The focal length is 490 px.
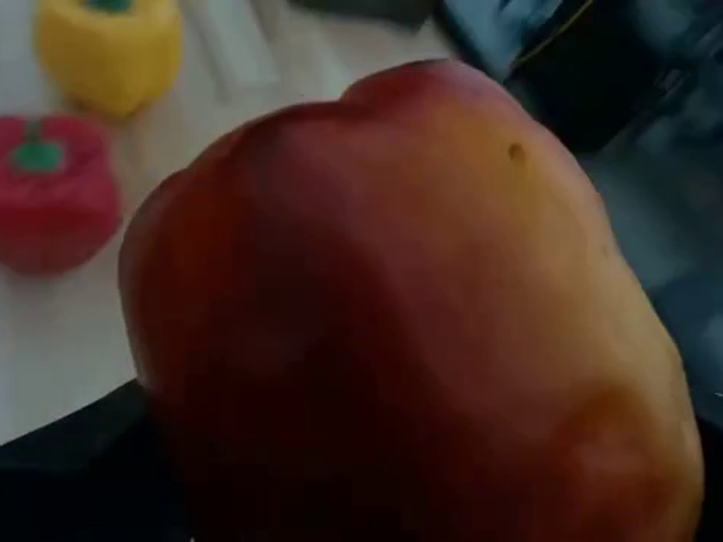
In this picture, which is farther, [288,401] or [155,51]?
[155,51]

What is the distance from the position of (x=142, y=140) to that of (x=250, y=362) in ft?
1.01

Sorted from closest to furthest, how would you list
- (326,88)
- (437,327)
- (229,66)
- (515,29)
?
1. (437,327)
2. (229,66)
3. (326,88)
4. (515,29)

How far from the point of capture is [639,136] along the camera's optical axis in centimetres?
263.9

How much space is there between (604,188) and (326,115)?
8.328 feet

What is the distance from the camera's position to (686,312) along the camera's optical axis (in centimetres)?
40.9

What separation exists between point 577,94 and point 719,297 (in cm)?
214.5

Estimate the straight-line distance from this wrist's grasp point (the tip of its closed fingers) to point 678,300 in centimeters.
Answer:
39.2

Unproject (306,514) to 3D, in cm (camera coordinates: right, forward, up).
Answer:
(-0.7, 6.1, -3.1)

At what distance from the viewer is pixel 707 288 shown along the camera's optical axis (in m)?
0.41

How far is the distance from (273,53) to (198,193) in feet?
1.35

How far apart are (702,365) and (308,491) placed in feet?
1.50

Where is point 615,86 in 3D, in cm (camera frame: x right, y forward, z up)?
(111.1, 215.0, 80.9)

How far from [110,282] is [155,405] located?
0.736 ft

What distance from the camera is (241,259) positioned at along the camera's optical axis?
0.06m

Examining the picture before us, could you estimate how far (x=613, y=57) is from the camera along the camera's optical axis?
2.12 m

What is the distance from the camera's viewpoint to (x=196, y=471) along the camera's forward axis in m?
0.07

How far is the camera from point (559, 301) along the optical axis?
0.06 m

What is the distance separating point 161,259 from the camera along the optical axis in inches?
2.55

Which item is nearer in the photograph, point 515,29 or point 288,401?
point 288,401

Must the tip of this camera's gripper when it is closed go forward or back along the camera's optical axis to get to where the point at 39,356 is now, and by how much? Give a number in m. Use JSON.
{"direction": "forward", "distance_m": 0.124}

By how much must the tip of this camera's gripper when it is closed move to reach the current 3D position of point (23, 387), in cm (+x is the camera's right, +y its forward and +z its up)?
(-16.7, 11.5, -3.5)

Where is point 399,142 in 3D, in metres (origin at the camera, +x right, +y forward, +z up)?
(0.005, 0.062, 0.016)

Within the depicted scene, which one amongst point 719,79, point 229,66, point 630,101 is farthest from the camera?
point 719,79

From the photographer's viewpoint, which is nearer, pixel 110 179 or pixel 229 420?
pixel 229 420

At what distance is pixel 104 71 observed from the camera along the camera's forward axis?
0.28 m

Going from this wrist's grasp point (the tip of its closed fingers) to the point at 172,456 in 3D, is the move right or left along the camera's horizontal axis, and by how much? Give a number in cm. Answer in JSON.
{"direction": "left", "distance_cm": 3.7}
